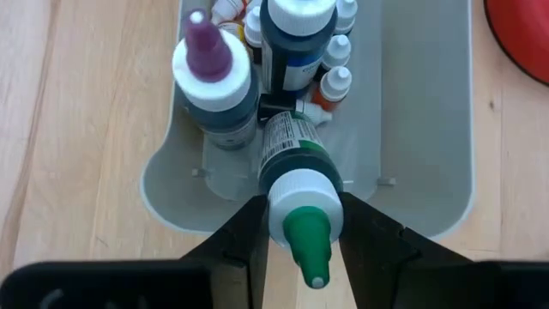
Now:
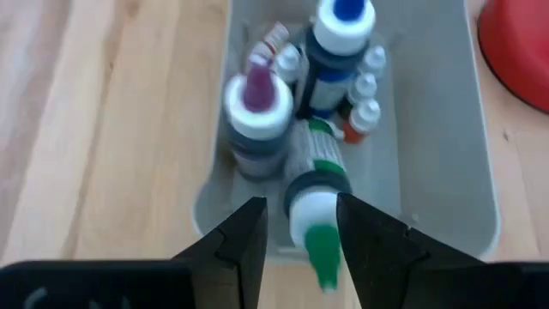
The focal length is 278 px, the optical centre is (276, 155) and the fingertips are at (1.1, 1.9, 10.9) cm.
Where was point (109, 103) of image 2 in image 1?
[57, 37]
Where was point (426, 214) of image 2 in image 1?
[404, 178]
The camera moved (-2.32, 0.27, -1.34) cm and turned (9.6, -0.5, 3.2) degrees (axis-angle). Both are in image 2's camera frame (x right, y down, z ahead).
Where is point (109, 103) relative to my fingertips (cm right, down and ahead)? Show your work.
Match in image 1: (57, 37)
Lens distortion: small
Without the rotation = (57, 37) rotated by (-9.6, 0.5, -3.2) degrees = (67, 101)
Disparity in x = 67 − 109 = -42 px
Pixels from centre = 67 − 276 = -209 px
Depth = (focal length × move right − pixels from centre × move ahead) ÷ disparity = (278 × (-2.32) − (-209) × (-1.34)) ÷ (-42) = (-644.96 − 280.06) ÷ (-42) = -925.02 ÷ (-42) = 22.0 cm
Right of the camera ≈ -13.4 cm
Down from the camera ≈ -4.2 cm
Offset = (right, down, depth) − fingertips = (-13.4, -4.2, 22.0) − (1.1, 1.9, 10.9) = (-14.5, -6.1, 11.1) cm
If I closed now, would that point be between the fingertips? no
